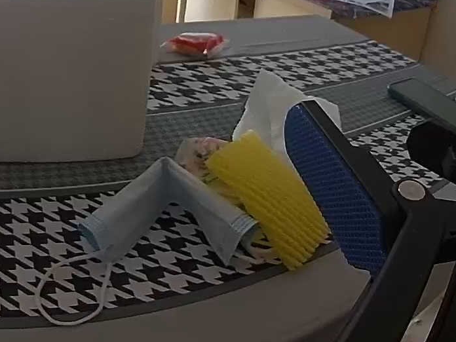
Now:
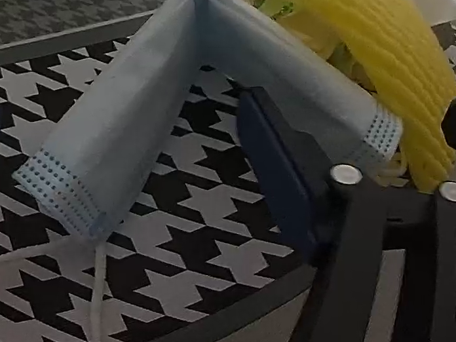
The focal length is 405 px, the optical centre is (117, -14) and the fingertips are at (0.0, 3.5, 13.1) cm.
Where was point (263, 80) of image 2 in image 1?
[192, 204]
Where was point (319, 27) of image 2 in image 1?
[224, 183]
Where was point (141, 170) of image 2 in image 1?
[132, 238]
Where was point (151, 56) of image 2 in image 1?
[138, 187]
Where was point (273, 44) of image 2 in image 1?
[197, 190]
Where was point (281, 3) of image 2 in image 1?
[212, 174]
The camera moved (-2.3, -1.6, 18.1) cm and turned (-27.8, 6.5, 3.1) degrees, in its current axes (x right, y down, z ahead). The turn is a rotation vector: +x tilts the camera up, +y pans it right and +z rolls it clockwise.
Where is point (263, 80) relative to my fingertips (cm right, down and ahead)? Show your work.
Same point in image 1: (192, 204)
Lens distortion: large, but it mostly cancels out here
With the camera's turn undone = (192, 204) rotated by (27.8, -6.5, -3.1) degrees = (144, -14)
Parallax in x = 144 - 263 = -119 px
Pixels from centre = 144 - 117 = 27 px
Depth = (focal length * move right - pixels from centre * move ahead) / parallax = (405 * (-2.3) - 27 * 18.1) / (-119) = (-931.5 - 488.7) / (-119) = -1420.2 / (-119) = 11.9 cm
Right of the camera ≈ 4.6 cm
Down from the camera ≈ 3.0 cm
From the fingertips = (right, down, depth) - fingertips = (4.6, 3.0, 11.9) - (0.0, 3.5, 13.1) = (4.6, -0.5, -1.2) cm
Between the fingers? maybe
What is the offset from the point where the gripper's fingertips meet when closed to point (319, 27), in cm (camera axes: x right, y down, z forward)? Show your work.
Same point in image 1: (224, 183)
Lens distortion: large, but it mostly cancels out here
With the camera's turn undone = (224, 183) rotated by (27.8, -6.5, -3.1) degrees = (172, -33)
Parallax in x = 172 - 319 = -147 px
Pixels from centre = 172 - 117 = 55 px
Depth = (focal length * move right - pixels from centre * move ahead) / parallax = (405 * (-2.3) - 55 * 18.1) / (-147) = (-931.5 - 995.5) / (-147) = -1927 / (-147) = 13.1 cm
Right of the camera ≈ 7.2 cm
Down from the camera ≈ 1.4 cm
From the fingertips = (right, down, depth) - fingertips = (7.2, 1.4, 13.1) - (0.0, 3.5, 13.1) = (7.2, -2.1, 0.0) cm
Between the fingers? no
